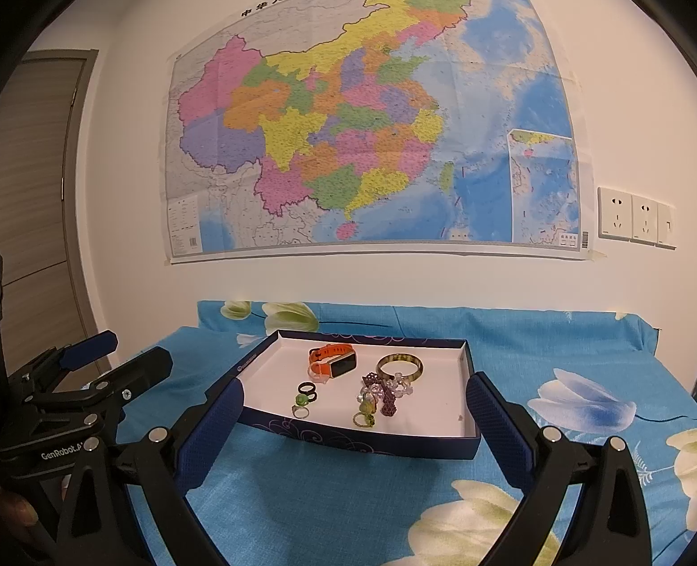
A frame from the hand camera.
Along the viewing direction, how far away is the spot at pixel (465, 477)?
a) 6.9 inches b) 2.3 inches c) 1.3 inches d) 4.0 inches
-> a) 6.9 inches
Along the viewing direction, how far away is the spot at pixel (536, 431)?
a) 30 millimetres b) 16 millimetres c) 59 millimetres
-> c) 59 millimetres
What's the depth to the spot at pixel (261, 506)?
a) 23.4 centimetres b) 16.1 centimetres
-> b) 16.1 centimetres
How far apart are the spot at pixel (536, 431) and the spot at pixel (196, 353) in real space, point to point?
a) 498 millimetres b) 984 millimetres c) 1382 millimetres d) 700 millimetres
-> a) 498 millimetres
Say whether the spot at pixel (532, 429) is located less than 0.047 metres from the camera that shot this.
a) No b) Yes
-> a) No
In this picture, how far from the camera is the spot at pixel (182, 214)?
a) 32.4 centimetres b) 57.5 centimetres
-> b) 57.5 centimetres
